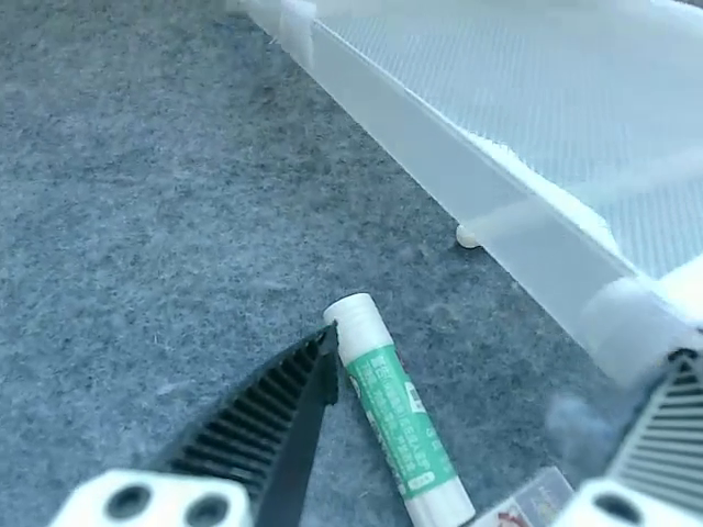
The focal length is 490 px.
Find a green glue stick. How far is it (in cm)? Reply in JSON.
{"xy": [390, 412], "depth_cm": 16.9}
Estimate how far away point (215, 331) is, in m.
0.197
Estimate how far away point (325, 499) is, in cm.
17.1
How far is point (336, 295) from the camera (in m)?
0.200
